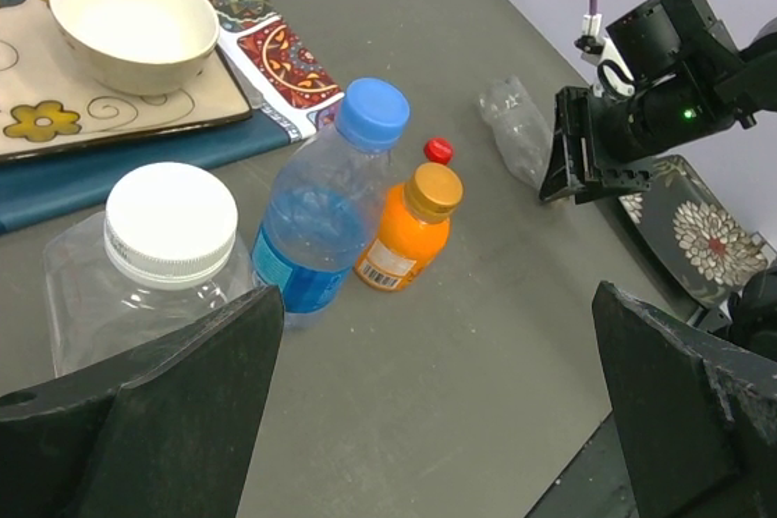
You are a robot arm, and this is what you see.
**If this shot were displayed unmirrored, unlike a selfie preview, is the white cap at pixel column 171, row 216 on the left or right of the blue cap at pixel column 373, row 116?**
Left.

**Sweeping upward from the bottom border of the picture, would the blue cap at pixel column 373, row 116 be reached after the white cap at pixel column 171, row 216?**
Yes.

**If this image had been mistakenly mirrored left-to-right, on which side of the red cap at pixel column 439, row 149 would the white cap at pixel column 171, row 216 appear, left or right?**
Right.

